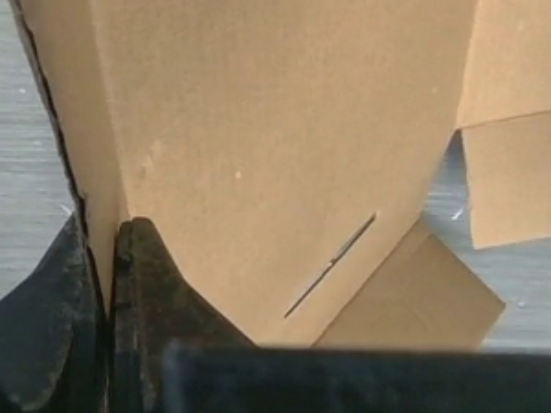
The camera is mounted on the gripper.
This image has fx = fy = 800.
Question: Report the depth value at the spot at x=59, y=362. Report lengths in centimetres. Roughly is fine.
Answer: 8 centimetres

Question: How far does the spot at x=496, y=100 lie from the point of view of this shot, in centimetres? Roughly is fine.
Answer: 36 centimetres

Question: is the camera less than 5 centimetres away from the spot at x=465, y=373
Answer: Yes

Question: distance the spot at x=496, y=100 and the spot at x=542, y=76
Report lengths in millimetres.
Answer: 20 millimetres

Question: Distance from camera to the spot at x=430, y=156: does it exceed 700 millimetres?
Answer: No

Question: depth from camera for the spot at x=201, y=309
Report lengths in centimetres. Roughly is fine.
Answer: 10 centimetres

